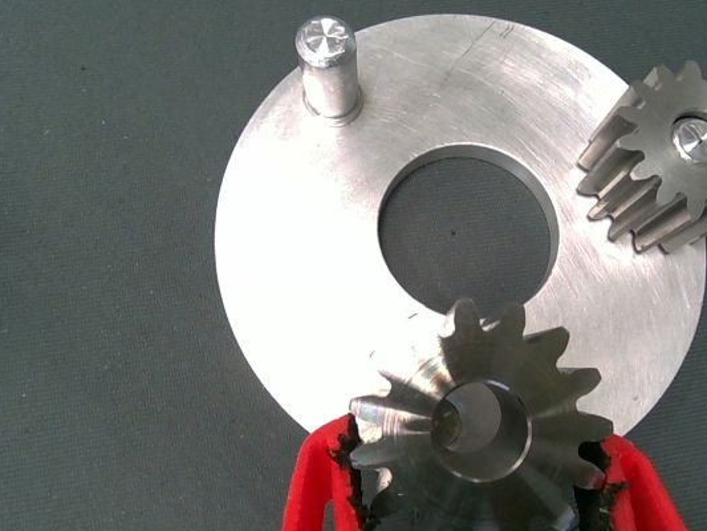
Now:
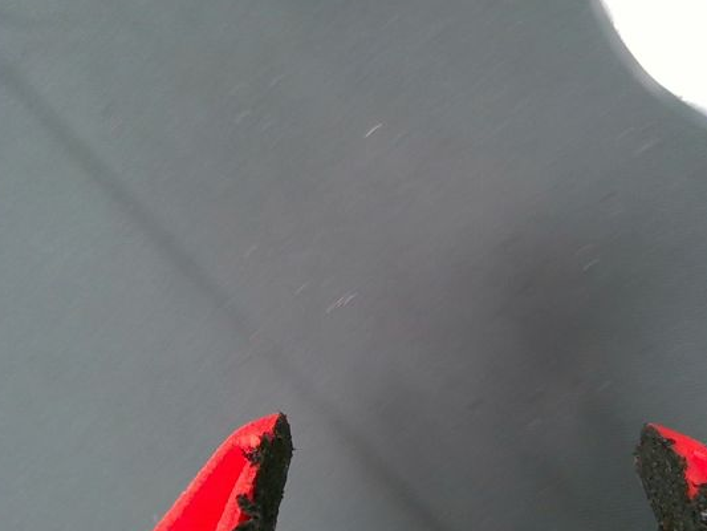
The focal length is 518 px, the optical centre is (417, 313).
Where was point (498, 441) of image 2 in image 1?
out of view
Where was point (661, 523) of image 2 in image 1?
on the gripper
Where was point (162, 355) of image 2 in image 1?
out of view
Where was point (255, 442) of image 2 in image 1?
on the gripper
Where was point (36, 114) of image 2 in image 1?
out of view
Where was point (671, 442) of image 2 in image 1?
on the gripper
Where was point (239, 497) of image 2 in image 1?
on the gripper
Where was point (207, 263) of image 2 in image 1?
out of view
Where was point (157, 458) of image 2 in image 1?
out of view
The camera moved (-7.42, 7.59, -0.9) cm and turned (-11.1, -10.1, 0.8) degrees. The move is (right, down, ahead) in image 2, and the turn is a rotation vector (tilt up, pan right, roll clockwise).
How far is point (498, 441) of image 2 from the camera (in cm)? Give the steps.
Same point in image 1: out of view, so can't triangulate
Estimated depth ≈ 15.3 cm
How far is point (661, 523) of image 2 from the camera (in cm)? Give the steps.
Same point in image 1: it moves with the camera, so can't triangulate
Estimated depth ≈ 8.8 cm
